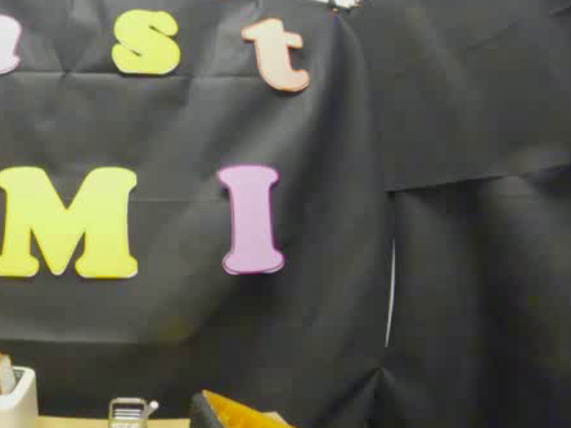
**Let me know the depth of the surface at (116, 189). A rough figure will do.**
37 inches.

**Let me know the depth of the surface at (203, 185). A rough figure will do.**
40 inches.

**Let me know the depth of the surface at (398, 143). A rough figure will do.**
47 inches.

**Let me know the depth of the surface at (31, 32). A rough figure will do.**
37 inches.

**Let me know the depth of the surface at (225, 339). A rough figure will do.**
38 inches.

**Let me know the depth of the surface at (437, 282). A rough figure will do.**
41 inches.

